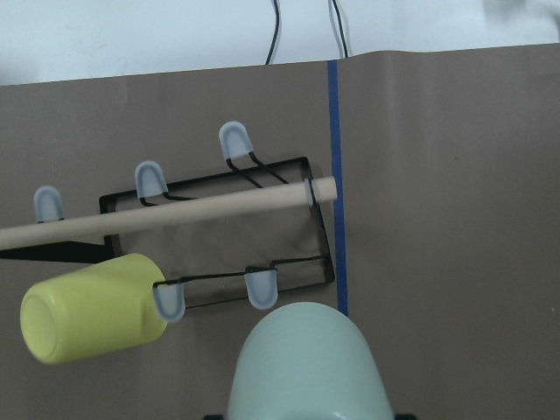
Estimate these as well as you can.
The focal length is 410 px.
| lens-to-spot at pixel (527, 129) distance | 40.8 centimetres. |
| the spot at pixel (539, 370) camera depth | 38.3 centimetres. |
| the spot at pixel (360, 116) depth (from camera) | 43.1 centimetres. |
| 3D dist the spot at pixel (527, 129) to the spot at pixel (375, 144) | 15.0 centimetres. |
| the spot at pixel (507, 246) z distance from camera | 39.9 centimetres. |
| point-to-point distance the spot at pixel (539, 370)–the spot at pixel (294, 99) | 36.2 centimetres. |
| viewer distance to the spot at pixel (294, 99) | 44.2 centimetres. |
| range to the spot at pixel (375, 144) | 42.6 centimetres. |
